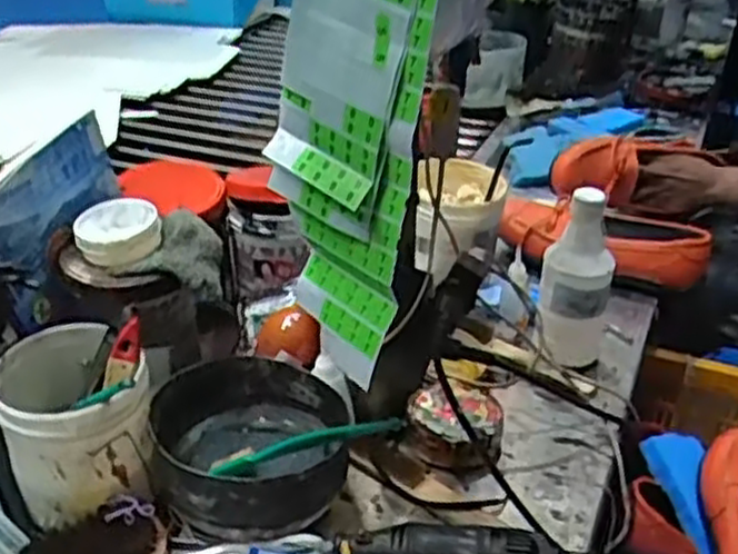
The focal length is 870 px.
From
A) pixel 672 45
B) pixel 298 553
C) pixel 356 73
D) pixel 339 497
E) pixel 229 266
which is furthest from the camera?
pixel 672 45

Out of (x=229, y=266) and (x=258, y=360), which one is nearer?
(x=258, y=360)

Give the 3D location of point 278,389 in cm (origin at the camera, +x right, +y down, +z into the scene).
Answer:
(-8.0, 10.0, 77.1)

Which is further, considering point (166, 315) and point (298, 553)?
point (166, 315)

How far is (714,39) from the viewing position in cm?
221.5

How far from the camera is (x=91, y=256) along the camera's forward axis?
0.707 m

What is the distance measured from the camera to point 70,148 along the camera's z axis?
0.720 m

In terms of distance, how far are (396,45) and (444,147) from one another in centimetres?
19.7

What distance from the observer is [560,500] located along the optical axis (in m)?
0.750

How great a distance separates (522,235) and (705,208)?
12.90 inches

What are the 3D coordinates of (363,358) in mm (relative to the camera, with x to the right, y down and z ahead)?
(-4, 56, 603)

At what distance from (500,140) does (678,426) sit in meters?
0.511

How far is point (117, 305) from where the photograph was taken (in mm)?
710

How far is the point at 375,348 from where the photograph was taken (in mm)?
596

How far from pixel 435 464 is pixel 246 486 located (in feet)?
0.648

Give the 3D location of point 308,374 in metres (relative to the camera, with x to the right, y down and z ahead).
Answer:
(-0.052, 0.083, 0.744)

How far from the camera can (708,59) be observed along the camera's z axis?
6.823 ft

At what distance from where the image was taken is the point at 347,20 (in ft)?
1.692

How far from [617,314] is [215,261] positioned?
50.8 cm

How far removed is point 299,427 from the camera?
788 millimetres

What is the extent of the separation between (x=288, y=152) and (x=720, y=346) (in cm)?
85.8

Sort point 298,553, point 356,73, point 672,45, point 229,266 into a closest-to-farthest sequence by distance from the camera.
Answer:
point 356,73 < point 298,553 < point 229,266 < point 672,45

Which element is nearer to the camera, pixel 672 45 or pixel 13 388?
pixel 13 388
